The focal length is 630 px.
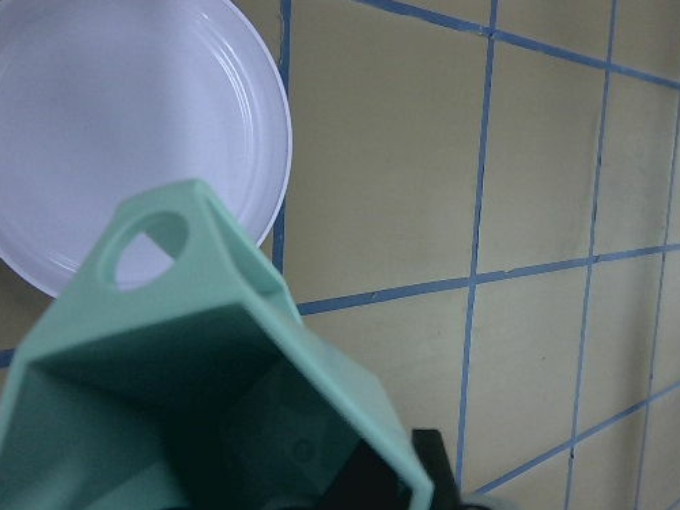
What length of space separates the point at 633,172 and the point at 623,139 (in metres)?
0.06

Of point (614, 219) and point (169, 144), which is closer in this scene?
point (169, 144)

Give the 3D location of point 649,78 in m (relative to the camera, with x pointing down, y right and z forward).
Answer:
(-0.239, 0.418, 0.845)

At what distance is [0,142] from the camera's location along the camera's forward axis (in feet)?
1.04

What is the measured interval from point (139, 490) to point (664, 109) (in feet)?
2.96

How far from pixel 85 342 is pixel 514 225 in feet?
1.81

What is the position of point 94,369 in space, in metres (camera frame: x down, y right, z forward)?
(0.037, -0.079, 0.204)

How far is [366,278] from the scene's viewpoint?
53.0cm

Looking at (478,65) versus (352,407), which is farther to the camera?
(478,65)

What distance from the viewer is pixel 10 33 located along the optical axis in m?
0.31

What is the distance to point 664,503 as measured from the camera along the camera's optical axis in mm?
1115

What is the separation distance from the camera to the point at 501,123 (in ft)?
2.06

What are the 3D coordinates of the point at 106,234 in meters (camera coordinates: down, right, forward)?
(-0.008, -0.087, 0.235)

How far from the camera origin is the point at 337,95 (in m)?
0.48

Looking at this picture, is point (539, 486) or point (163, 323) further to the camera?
point (539, 486)

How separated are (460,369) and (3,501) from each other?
0.52m

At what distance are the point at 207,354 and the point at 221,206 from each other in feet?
0.18

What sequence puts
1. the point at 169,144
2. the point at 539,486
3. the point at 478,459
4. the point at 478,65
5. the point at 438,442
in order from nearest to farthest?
the point at 438,442
the point at 169,144
the point at 478,65
the point at 478,459
the point at 539,486

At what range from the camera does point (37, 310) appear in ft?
1.16

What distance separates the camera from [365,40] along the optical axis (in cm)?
49.0

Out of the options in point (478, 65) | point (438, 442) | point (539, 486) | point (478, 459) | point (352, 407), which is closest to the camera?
point (438, 442)

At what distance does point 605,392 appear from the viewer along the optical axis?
2.901ft

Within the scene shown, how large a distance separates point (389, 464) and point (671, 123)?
947 mm
